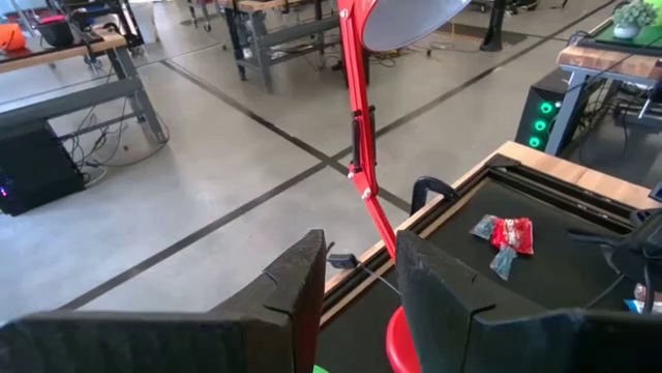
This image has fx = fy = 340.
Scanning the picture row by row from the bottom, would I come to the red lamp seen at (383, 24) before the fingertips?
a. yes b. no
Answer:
b.
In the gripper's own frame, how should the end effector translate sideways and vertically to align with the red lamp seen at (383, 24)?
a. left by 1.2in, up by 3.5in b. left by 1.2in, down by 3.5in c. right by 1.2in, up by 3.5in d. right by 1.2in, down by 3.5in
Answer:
c.
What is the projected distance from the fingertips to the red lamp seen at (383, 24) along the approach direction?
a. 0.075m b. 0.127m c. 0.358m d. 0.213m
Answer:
d.
